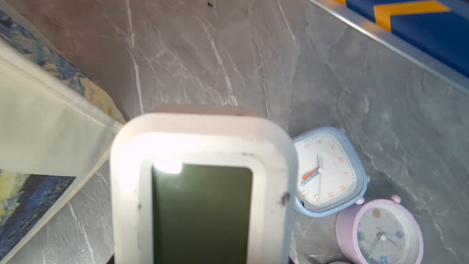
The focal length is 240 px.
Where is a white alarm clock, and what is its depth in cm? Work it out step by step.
Location: (200, 140)
Edges: (113, 227), (291, 227)
Span in pixels = 291 - 113 = 178 px
Actual span ≈ 4.7 cm
Depth = focal length × actual span / span in pixels = 240 × 4.7 / 178 = 6.3 cm
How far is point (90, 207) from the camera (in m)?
0.312
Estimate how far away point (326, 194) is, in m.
0.293
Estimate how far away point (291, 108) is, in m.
0.351
